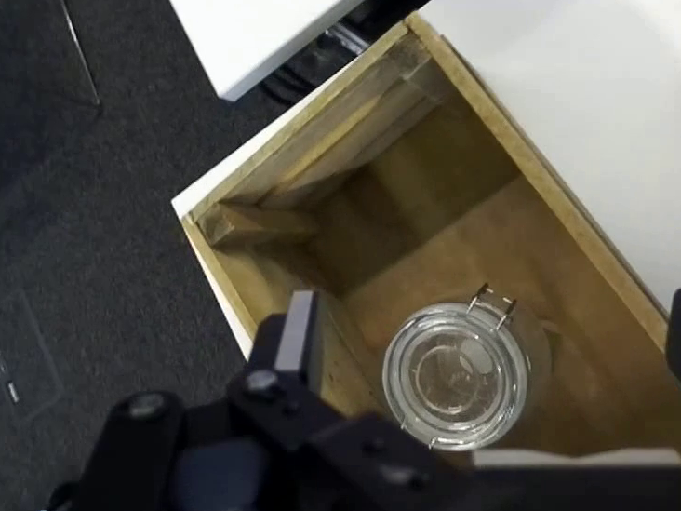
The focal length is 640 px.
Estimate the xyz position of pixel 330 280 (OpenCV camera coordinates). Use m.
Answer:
(-0.008, 0.022, 0.559)

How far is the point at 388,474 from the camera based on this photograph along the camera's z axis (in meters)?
0.087

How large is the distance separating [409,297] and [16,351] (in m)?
1.667

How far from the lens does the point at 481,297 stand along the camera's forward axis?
416 mm

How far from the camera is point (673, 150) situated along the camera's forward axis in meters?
0.444

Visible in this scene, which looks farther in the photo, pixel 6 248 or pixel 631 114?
pixel 6 248

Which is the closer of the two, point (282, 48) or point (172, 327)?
point (282, 48)

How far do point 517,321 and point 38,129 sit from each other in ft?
5.708

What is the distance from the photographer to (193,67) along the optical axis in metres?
1.575

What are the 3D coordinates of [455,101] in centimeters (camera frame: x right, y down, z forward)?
(8.6, -11.5, 46.9)

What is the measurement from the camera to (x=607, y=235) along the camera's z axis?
18.22 inches

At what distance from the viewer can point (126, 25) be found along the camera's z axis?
5.480 feet

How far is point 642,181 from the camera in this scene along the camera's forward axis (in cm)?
45.3

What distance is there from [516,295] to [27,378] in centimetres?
171.7

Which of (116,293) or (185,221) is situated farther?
(116,293)

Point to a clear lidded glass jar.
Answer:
(454, 377)

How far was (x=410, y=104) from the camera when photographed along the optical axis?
48.4cm

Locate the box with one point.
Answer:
(559, 192)

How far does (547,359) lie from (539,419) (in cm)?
5.8
